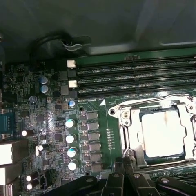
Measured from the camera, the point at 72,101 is 164 millimetres away.
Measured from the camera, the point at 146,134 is 157 millimetres away.
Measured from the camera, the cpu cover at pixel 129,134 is 160 millimetres away.
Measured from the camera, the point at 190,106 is 161 millimetres away.
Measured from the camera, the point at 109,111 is 168 millimetres away.
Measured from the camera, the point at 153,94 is 168 millimetres away.
